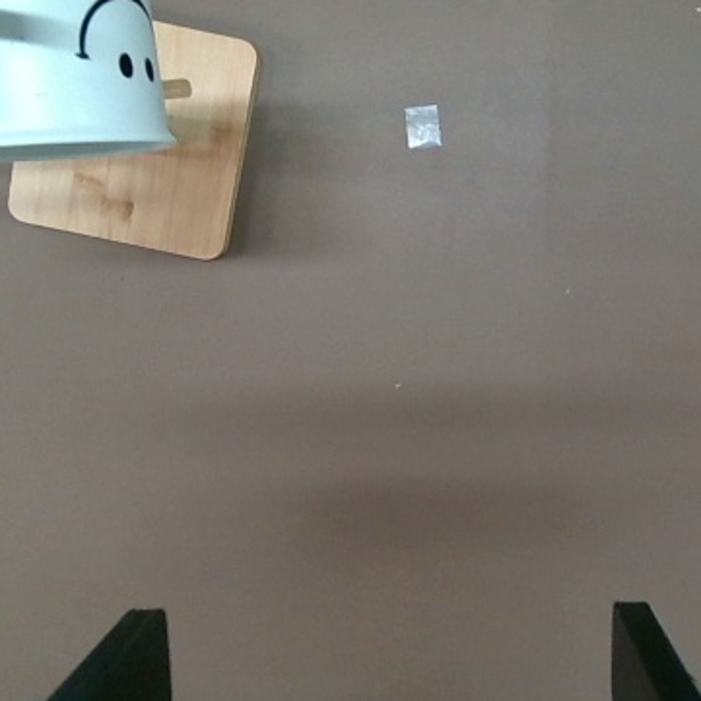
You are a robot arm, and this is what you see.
Ignoring sideways offset, the cup is ahead of the fingertips along the gripper's axis by 4.7 inches.
With respect to the gripper tips, the lateral displacement of the cup is 5.4 inches left.
